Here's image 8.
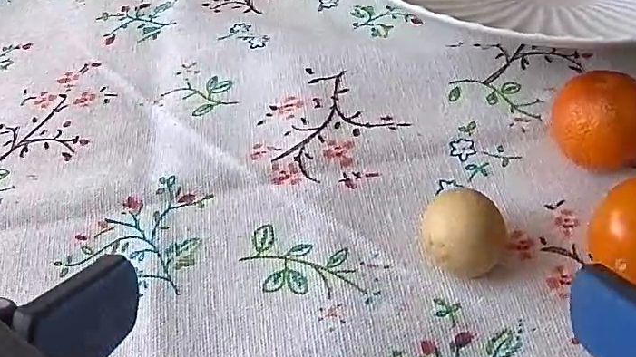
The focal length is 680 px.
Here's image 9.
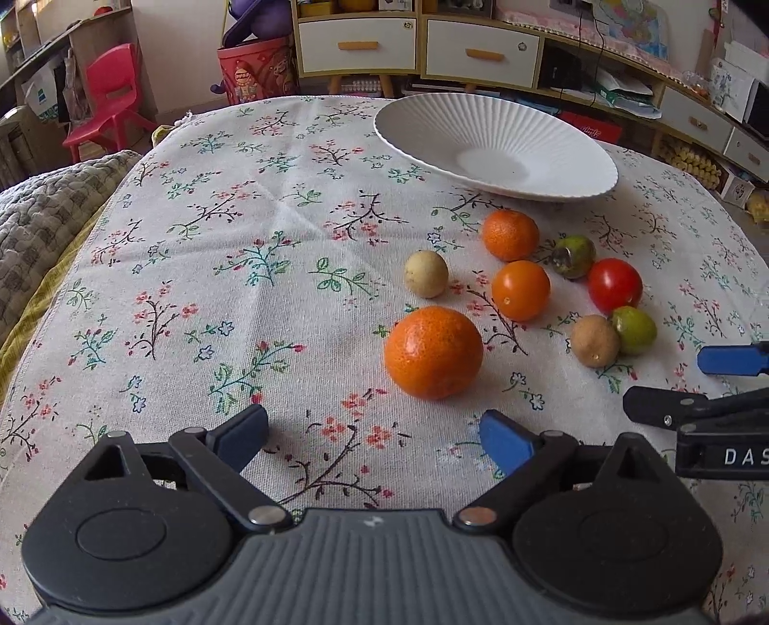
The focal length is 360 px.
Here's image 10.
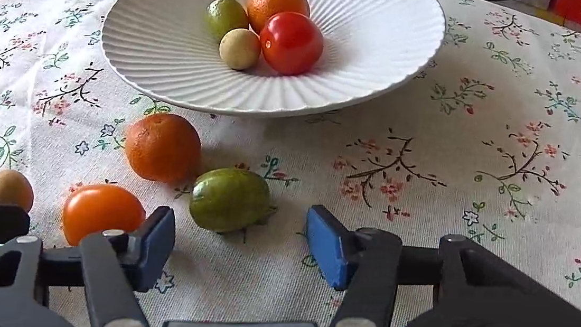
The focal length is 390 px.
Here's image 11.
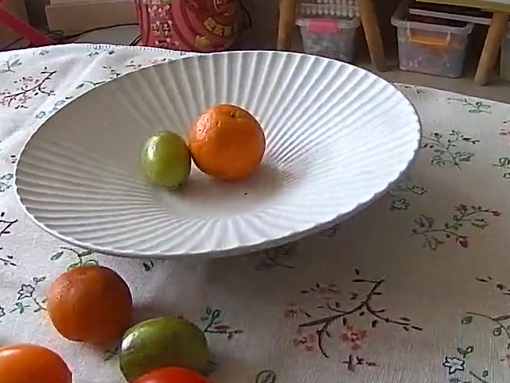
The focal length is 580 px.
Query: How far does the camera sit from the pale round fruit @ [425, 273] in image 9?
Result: 188 mm.
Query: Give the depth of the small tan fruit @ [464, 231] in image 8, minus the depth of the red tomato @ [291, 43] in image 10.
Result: -29 mm.
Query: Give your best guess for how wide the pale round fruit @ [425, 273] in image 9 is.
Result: 24 mm.
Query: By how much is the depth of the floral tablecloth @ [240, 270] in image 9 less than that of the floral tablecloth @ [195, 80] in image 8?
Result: 58 mm.
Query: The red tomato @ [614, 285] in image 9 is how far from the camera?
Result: 174 mm.
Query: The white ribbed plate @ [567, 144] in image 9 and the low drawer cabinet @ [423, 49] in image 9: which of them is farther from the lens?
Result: The low drawer cabinet.
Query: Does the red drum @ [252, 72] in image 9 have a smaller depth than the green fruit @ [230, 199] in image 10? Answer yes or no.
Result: No.
